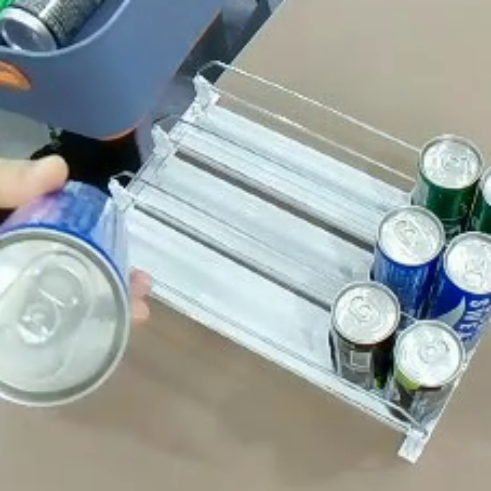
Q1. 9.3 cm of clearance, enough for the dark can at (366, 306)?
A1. yes

